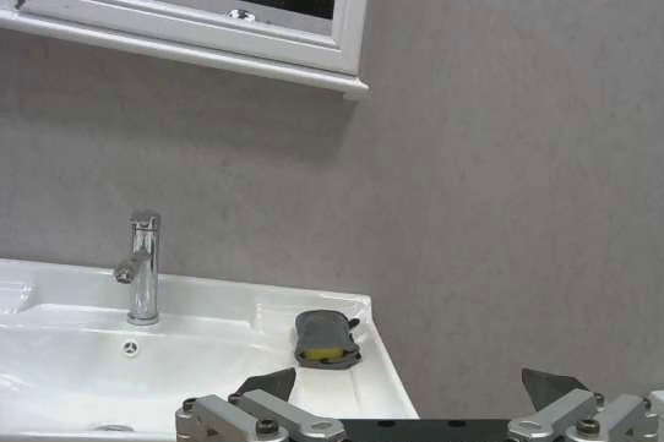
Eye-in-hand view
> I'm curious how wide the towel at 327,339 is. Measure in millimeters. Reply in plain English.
Side to side, the width of the towel at 327,339 is about 92 mm.
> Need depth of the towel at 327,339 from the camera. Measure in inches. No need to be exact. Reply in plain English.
The towel at 327,339 is at a depth of 30 in.
